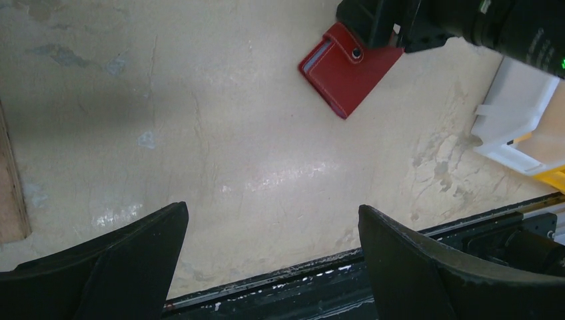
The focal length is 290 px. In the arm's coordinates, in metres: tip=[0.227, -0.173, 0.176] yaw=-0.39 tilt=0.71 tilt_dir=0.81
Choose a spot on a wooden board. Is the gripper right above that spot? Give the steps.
Wooden board: pixel (14, 225)
Where the gripper would land: (230, 157)
Gap right in the picture ≈ -0.188 m
Gap up in the picture ≈ -0.049 m
Picture right, in the arm's axes = (cos(yaw), sin(yaw)) = (cos(-0.39), sin(-0.39)) = (0.925, -0.380)
Picture up, in the arm's axes = (-sin(yaw), cos(yaw)) = (0.380, 0.925)
Move = gap right * picture right + gap up * picture up = -0.188 * (0.925, -0.380) + (-0.049) * (0.380, 0.925) = (-0.193, 0.026) m
New position = tip + move = (0.227, -0.173) + (-0.193, 0.026) = (0.034, -0.147) m
Distance to move = sqrt((-0.193)^2 + 0.026^2) = 0.195 m
Lined up (within 0.02 m)? 0.195 >= 0.02, so no
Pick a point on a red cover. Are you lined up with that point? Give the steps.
Red cover: pixel (344, 68)
Where the gripper would land: (230, 157)
Gap right in the picture ≈ 0.115 m
Gap up in the picture ≈ 0.093 m
Picture right, in the arm's axes = (cos(yaw), sin(yaw)) = (cos(-0.39), sin(-0.39)) = (0.925, -0.380)
Picture up, in the arm's axes = (-sin(yaw), cos(yaw)) = (0.380, 0.925)
Move = gap right * picture right + gap up * picture up = 0.115 * (0.925, -0.380) + 0.093 * (0.380, 0.925) = (0.142, 0.042) m
New position = tip + move = (0.227, -0.173) + (0.142, 0.042) = (0.369, -0.131) m
Distance to move = sqrt(0.142^2 + 0.042^2) = 0.148 m
Lined up (within 0.02 m)? 0.148 >= 0.02, so no
